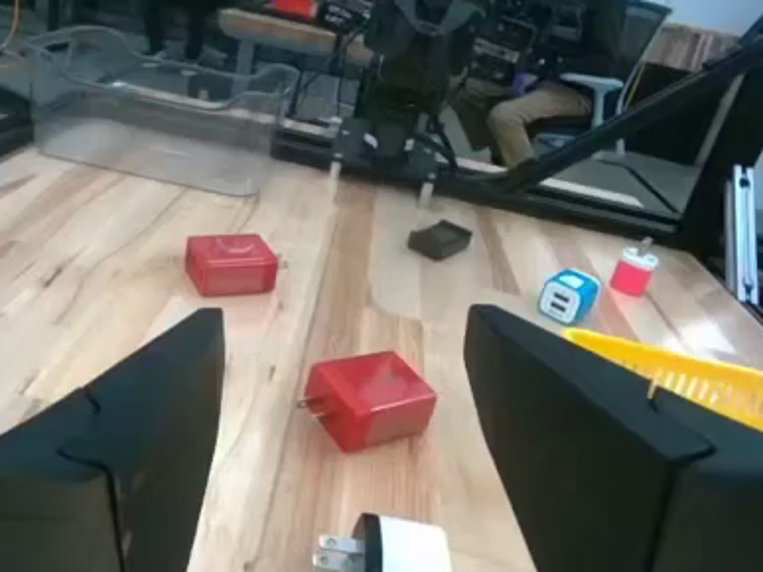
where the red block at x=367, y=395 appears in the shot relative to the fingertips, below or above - Below.
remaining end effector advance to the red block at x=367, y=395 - 19.3 cm.
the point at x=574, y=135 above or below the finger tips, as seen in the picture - Above.
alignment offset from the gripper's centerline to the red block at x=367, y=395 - 2.7 cm to the right, 14.7 cm down.
